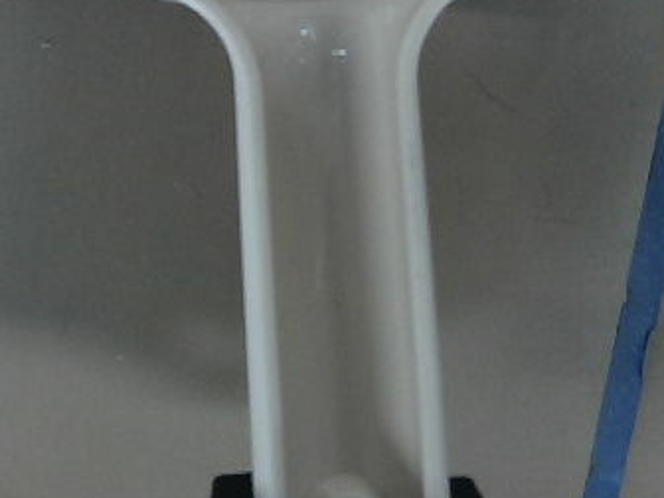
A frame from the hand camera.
Question: Now find how far the point at (354,218) is from the point at (390,38).
Options: 32 millimetres | 51 millimetres
Answer: 32 millimetres

Question: Determine whether the point at (230,72) is located at a distance greater than 500 millimetres from the camera.
Options: No | Yes
Answer: No

Question: Let me know the depth of the point at (91,485).
Options: 252 millimetres | 554 millimetres
Answer: 252 millimetres

Question: Please tell me the depth of the point at (645,204) as seen from the camera.
Options: 155 millimetres | 244 millimetres
Answer: 244 millimetres

Question: Tell me how far into the scene the point at (603,439) sits, measured from the camera.
Options: 370 millimetres | 533 millimetres | 257 millimetres
Answer: 257 millimetres

Question: distance from the point at (607,248) to the point at (230,72)?
Options: 211 millimetres | 109 millimetres
Answer: 109 millimetres

Question: What's the spatial distance between the point at (91,485) and the point at (645,204)?
Options: 90 millimetres | 566 millimetres | 167 millimetres | 307 millimetres
Answer: 167 millimetres

